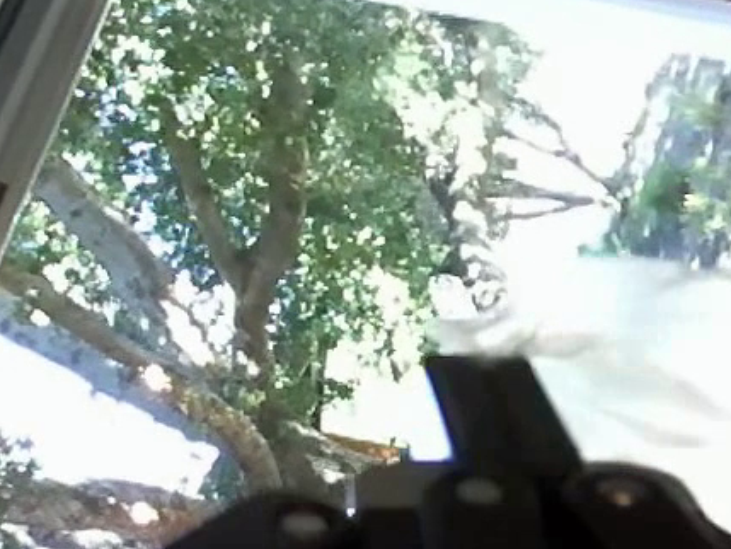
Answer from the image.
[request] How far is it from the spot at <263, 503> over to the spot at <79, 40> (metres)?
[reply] roughly 0.391 metres
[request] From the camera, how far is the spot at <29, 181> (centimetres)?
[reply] roughly 44.4 centimetres
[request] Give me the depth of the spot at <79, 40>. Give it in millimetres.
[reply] roughly 480 millimetres
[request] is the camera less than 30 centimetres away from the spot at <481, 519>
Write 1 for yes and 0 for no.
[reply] 1
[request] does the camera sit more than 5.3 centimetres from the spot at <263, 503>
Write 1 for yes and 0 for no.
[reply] 1
